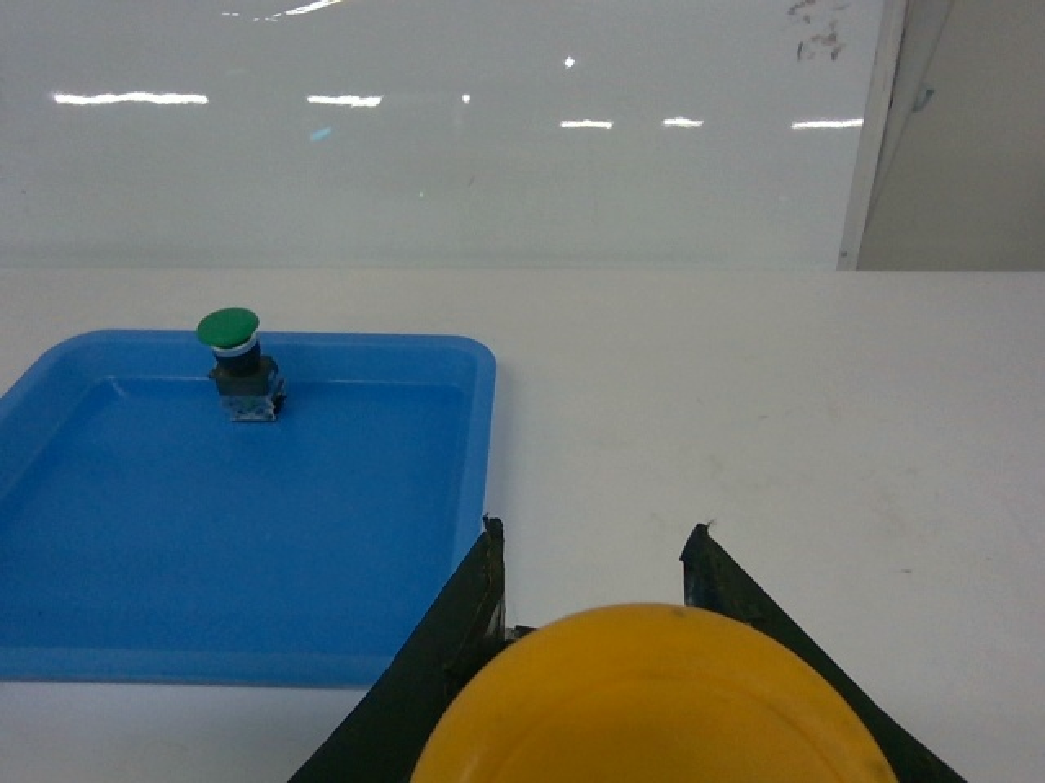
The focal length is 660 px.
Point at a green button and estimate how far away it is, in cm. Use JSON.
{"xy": [226, 327], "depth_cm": 40.9}
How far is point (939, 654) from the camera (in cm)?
34.1
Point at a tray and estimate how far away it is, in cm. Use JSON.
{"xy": [183, 545], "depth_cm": 38.0}
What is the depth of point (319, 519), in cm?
39.3
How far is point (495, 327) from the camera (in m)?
0.547
